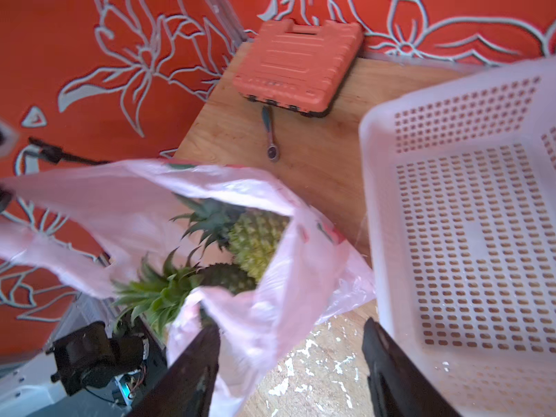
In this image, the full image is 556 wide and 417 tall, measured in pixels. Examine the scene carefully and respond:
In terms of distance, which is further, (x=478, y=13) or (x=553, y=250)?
(x=478, y=13)

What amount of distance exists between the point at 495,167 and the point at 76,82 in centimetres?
81.1

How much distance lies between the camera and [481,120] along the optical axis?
0.310 metres

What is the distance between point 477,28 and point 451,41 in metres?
0.042

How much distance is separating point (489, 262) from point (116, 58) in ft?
2.665

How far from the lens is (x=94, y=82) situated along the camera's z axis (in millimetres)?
551

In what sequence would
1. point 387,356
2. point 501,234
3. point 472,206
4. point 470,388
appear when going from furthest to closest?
point 472,206 > point 501,234 > point 470,388 > point 387,356

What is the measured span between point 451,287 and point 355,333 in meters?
0.149

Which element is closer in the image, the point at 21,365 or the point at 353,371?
the point at 353,371

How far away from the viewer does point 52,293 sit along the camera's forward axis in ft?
2.170

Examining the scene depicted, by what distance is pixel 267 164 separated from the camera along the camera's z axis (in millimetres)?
528

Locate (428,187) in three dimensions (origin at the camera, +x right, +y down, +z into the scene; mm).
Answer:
(240, -31, 356)

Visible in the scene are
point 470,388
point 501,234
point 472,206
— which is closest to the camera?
point 470,388

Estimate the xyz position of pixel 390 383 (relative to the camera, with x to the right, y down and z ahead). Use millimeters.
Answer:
(37, 53, 75)

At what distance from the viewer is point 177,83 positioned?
0.676m

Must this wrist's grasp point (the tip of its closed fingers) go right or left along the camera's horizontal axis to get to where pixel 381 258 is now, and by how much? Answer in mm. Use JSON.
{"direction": "right", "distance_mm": 114}

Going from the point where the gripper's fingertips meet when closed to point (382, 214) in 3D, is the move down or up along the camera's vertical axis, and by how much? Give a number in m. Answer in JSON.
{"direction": "up", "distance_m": 0.042}

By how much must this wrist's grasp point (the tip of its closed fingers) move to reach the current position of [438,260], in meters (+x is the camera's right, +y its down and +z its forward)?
(0.225, 0.021, 0.228)

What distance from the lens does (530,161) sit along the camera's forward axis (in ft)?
1.003

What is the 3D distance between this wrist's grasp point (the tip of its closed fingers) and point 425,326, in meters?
0.312

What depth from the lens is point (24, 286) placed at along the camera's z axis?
612 millimetres

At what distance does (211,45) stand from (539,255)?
0.852m

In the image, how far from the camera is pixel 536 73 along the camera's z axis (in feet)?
0.828

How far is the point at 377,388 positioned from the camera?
8.5cm

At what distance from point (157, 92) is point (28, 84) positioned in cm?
24.1

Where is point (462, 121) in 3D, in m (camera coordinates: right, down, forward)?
(0.266, -0.117, 0.317)

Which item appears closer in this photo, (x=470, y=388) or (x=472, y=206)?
(x=470, y=388)
